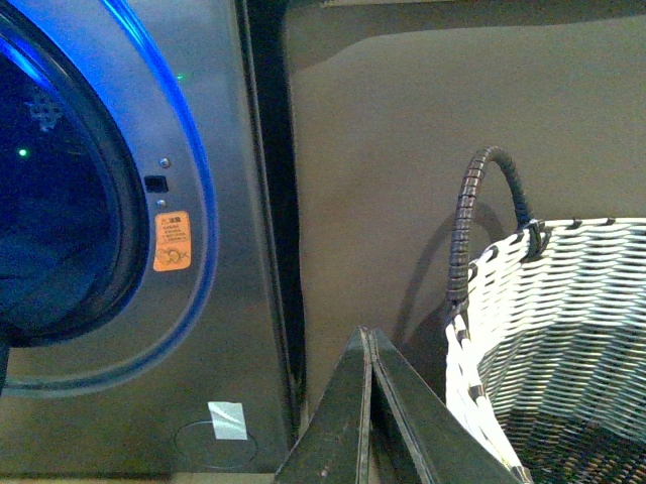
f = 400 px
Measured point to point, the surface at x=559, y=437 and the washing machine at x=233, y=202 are 45.7 centimetres apart.
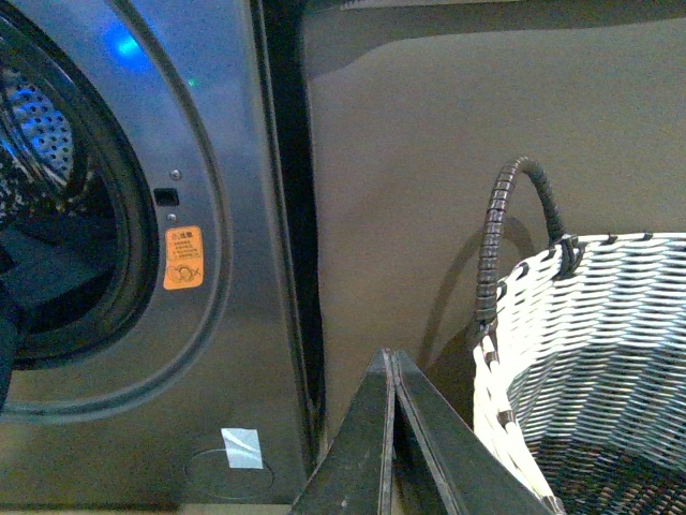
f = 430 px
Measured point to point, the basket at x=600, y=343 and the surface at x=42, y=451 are 63.2 centimetres apart.
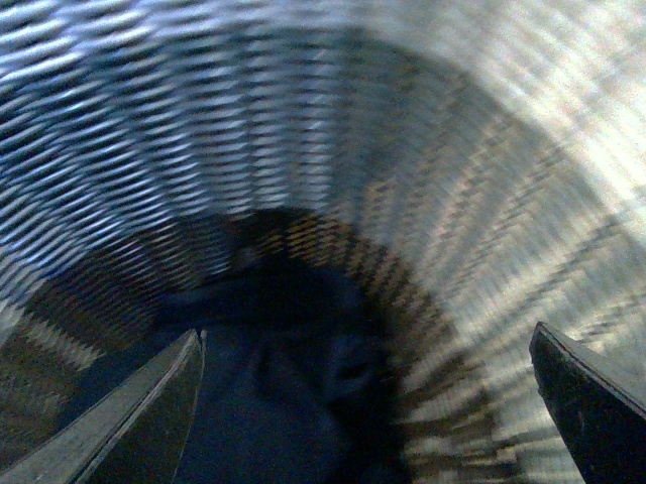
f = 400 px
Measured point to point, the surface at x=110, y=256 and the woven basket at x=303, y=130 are 17.5 centimetres apart.
